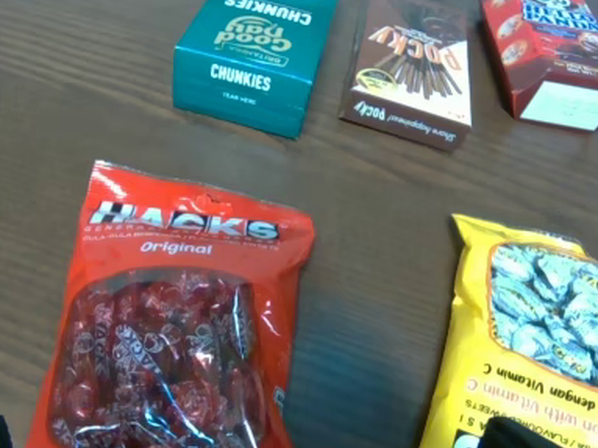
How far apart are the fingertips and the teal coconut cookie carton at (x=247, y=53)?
About 23.6 centimetres straight-line.
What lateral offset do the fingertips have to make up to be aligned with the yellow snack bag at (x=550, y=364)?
About 12.9 centimetres right, I think.
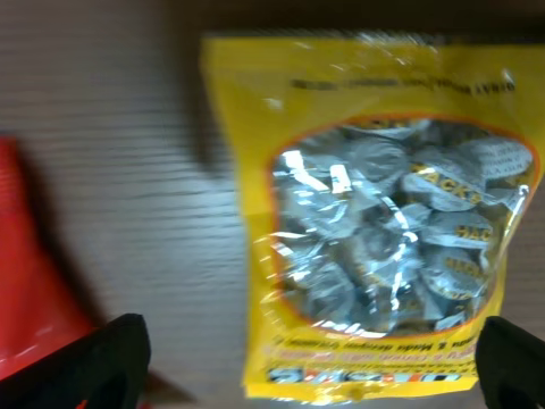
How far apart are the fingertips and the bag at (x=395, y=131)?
About 6.1 centimetres straight-line.
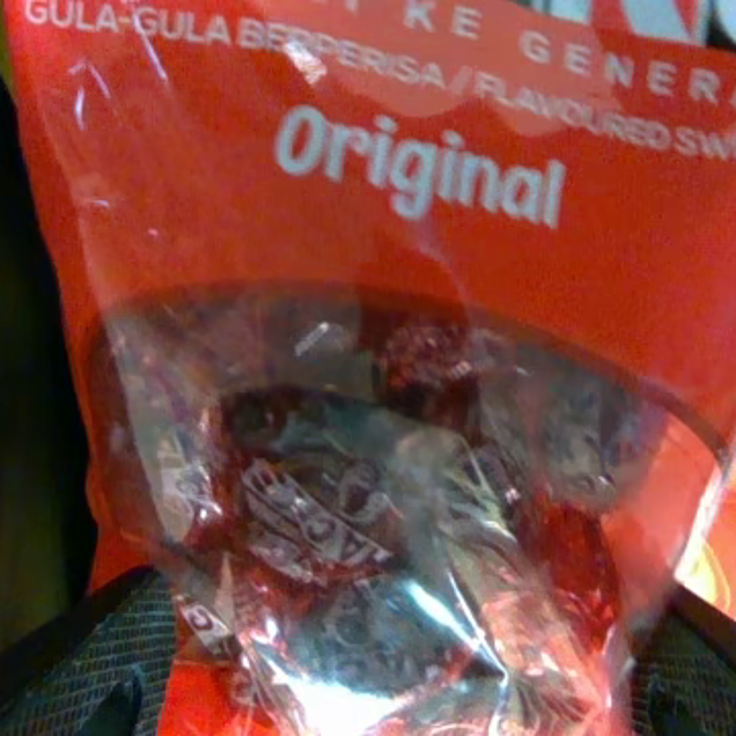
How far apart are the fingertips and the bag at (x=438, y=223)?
About 5.5 centimetres straight-line.
